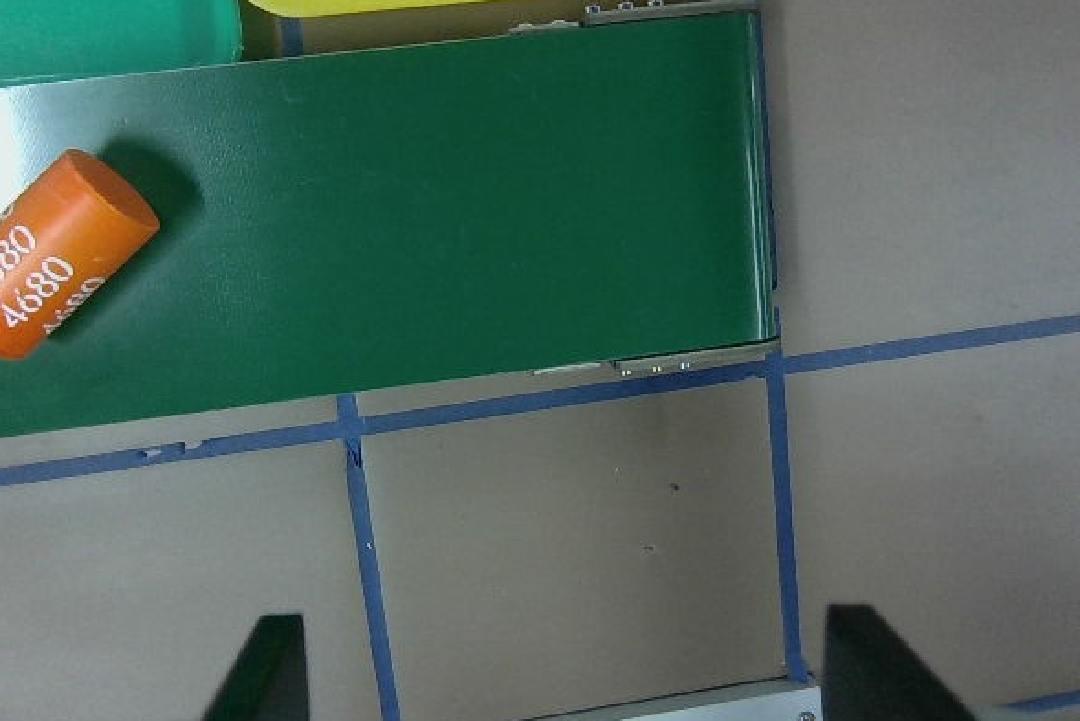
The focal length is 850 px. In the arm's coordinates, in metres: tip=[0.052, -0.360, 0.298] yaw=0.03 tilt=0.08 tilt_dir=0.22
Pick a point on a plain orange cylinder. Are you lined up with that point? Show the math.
Plain orange cylinder: pixel (79, 221)
Going straight down, the gripper lands at: (477, 376)
Gap right in the image ≈ -0.163 m
Gap up in the image ≈ 0.084 m
Image right, in the arm's axes = (cos(yaw), sin(yaw)) = (cos(0.03), sin(0.03)) = (1.000, 0.030)
Image up, in the arm's axes = (-sin(yaw), cos(yaw)) = (-0.030, 1.000)
Move = gap right * image right + gap up * image up = -0.163 * (1.000, 0.030) + 0.084 * (-0.030, 1.000) = (-0.166, 0.079) m
Goal = tip + move = (0.052, -0.360) + (-0.166, 0.079) = (-0.114, -0.281) m
Distance to move = sqrt((-0.166)^2 + 0.079^2) = 0.184 m
Lined up (within 0.02 m)? 0.184 >= 0.02, so no
